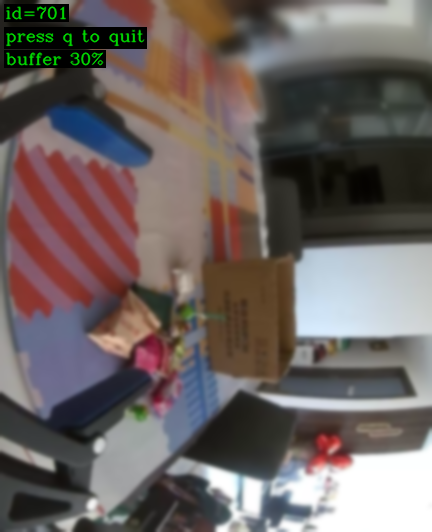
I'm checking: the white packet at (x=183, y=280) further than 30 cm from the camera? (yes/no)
Yes.

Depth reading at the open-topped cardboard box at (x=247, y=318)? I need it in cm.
43.1 cm.

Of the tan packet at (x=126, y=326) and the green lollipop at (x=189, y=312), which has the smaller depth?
The tan packet.

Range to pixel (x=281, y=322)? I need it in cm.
54.0 cm.

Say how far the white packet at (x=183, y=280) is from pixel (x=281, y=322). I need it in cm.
27.8 cm.

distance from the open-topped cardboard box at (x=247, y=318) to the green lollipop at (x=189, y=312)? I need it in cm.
10.6 cm.

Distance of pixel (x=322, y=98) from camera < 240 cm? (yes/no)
Yes.

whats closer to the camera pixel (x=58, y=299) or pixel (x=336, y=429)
Pixel (x=58, y=299).

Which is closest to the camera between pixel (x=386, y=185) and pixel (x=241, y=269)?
Pixel (x=241, y=269).

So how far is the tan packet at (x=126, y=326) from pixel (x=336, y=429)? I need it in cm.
285.7 cm.

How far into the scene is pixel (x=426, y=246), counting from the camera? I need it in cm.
110.9 cm.

